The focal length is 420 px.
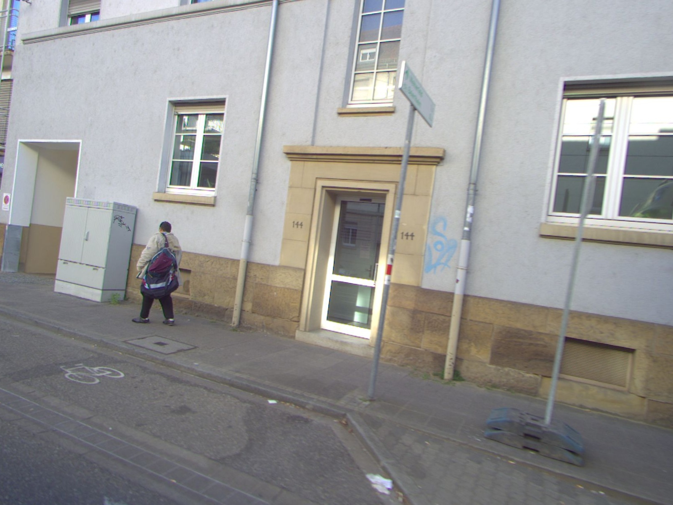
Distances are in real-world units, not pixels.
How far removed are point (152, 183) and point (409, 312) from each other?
5583 millimetres

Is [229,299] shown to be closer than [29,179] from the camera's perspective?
Yes

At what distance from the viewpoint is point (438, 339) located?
5619mm

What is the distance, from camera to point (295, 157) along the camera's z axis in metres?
6.75

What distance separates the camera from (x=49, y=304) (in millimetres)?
7398

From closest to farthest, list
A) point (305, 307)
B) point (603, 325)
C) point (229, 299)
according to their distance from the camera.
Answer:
point (603, 325) → point (305, 307) → point (229, 299)

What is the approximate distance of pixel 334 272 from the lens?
6954 millimetres

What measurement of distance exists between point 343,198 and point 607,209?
12.3ft

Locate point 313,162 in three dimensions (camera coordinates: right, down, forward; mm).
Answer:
(-364, -1372, 6654)

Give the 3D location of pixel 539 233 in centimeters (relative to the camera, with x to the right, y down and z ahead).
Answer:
(257, -23, 520)

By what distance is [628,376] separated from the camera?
4862mm

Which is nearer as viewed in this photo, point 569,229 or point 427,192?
point 569,229

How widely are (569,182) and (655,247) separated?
48.0 inches

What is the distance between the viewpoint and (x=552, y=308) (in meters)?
5.09

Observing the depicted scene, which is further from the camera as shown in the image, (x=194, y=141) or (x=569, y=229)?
(x=194, y=141)

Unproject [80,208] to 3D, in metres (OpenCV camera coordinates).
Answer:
(-4.99, -0.82, 8.19)

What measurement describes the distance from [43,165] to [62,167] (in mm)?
473

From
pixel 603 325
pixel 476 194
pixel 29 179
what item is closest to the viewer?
pixel 603 325

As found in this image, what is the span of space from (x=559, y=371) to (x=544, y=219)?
1.86 m

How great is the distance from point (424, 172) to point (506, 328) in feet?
7.55

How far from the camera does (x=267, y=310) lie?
6.85 m

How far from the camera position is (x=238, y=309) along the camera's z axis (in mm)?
6957

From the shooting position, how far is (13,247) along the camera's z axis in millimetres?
10263
